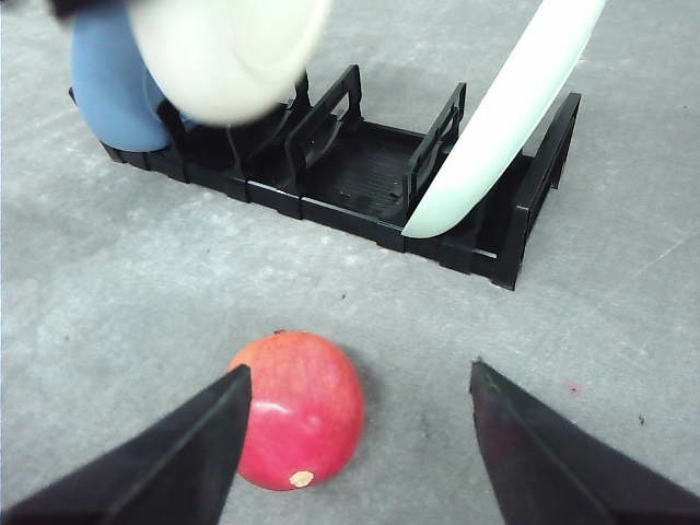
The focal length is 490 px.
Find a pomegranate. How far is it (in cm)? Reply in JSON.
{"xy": [307, 406], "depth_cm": 23.9}
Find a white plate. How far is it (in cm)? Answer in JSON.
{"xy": [224, 49], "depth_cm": 27.1}
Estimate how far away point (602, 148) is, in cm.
41.3
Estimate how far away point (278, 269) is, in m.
0.376
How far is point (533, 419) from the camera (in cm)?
9.4
